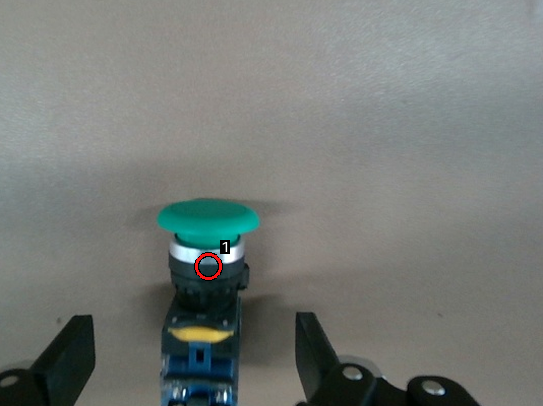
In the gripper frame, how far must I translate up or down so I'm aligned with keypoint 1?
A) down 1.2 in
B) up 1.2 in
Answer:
B
